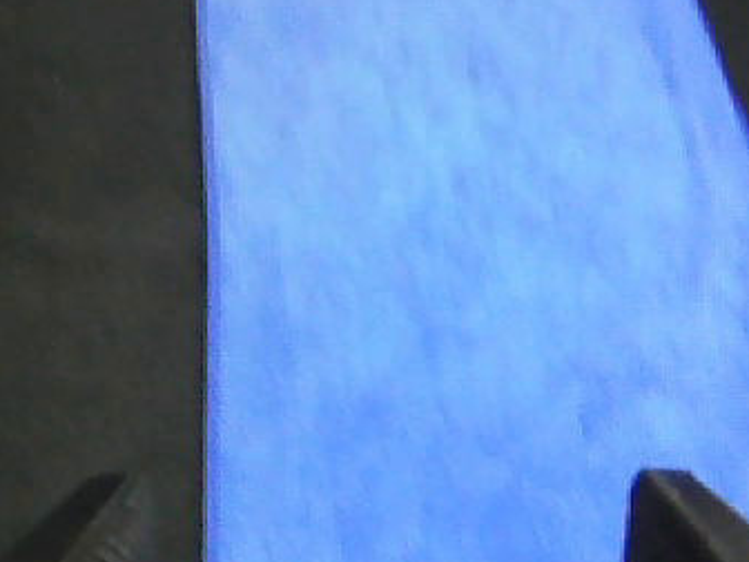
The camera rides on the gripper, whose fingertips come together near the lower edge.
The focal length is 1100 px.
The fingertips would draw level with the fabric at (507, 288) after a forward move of 36 centimeters.
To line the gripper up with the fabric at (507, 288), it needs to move 6 centimeters right.
